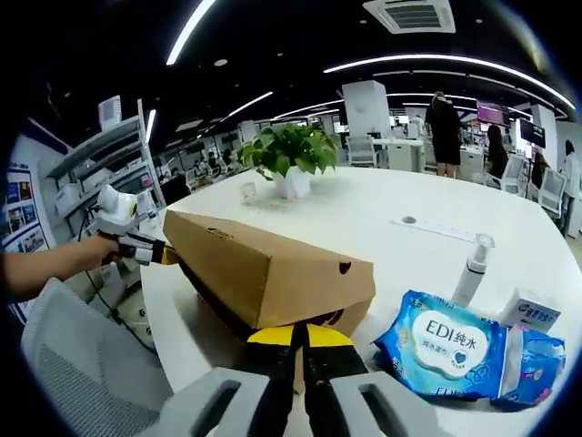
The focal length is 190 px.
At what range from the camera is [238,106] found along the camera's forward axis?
15.429ft

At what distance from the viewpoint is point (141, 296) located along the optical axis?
58.81 inches

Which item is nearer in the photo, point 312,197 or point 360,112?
point 312,197

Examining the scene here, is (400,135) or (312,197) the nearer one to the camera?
(312,197)

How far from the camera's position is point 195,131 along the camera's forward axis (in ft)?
16.50

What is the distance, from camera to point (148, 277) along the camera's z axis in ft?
1.41

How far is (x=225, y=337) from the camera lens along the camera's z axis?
24.8 centimetres

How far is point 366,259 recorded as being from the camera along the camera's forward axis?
0.35m

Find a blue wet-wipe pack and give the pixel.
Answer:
[446,350]

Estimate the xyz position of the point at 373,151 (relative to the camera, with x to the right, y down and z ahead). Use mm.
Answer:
(1245, -1380, 2854)

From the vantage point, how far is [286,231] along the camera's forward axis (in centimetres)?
51.3

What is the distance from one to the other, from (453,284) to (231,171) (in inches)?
236.42

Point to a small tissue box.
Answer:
[532,314]

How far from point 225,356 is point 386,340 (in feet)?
0.69

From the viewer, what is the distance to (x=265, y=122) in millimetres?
5595

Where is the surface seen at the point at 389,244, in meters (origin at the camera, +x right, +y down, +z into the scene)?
(0.194, 0.023, 0.380)

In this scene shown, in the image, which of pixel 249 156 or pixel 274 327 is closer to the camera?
pixel 274 327

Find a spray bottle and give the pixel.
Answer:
(471, 269)

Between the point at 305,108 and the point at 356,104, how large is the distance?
1789 mm

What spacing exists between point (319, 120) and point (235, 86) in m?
3.07
